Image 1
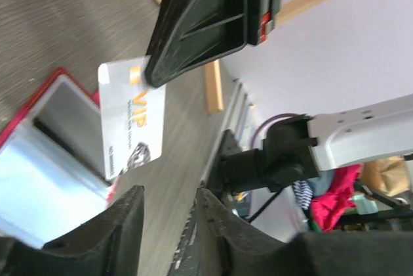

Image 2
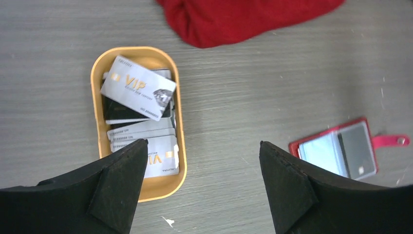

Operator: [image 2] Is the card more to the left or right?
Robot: left
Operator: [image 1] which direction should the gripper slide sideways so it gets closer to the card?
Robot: left
